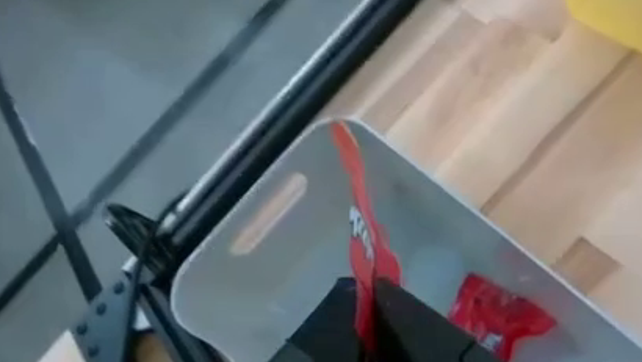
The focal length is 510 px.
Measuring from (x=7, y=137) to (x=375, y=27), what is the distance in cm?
211.3

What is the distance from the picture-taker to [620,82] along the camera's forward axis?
286 millimetres

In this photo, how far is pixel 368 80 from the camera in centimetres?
36.0

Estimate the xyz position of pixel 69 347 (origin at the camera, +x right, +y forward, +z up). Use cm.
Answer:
(-19.4, 38.3, -12.9)

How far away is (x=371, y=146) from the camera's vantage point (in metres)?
0.269

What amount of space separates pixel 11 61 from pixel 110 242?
1199mm

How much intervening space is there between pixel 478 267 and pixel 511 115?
0.097 metres

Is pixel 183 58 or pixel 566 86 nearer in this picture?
pixel 566 86

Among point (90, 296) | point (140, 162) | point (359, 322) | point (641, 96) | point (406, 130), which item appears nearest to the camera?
point (359, 322)

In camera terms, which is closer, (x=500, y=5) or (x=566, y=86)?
(x=566, y=86)

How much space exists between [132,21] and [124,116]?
0.427 m

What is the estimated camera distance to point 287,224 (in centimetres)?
29.2

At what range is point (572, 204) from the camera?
10.74 inches

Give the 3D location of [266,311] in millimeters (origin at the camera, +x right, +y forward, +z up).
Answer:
(-34, 315, -82)

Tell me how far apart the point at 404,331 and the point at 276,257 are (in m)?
0.229

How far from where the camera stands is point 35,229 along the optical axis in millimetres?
1741

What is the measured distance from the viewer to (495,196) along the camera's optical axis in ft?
0.958

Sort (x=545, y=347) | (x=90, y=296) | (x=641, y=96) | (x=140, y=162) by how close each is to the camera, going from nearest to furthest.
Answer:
(x=545, y=347), (x=641, y=96), (x=90, y=296), (x=140, y=162)

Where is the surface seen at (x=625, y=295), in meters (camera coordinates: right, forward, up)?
(0.150, 0.246, -0.056)

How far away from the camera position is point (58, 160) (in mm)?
1822

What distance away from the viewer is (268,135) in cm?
35.8

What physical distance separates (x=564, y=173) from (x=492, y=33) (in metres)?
0.107
